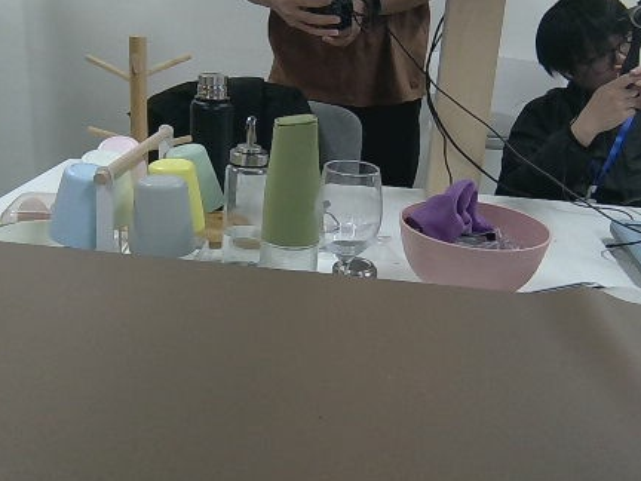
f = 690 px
What is the distance between the camera and pixel x=230, y=91?
Answer: ~1.419 meters.
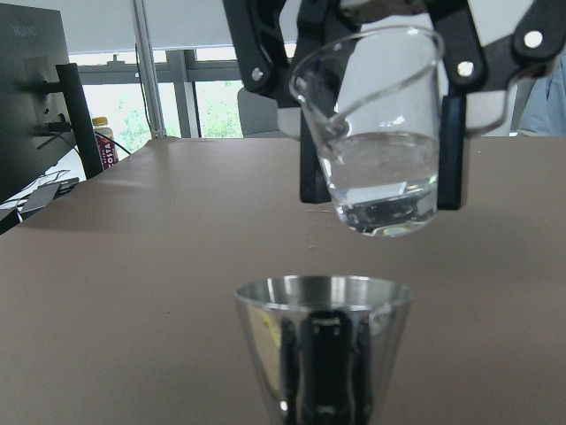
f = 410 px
What is the distance between the camera and pixel x=351, y=32?
Answer: ~0.161 meters.
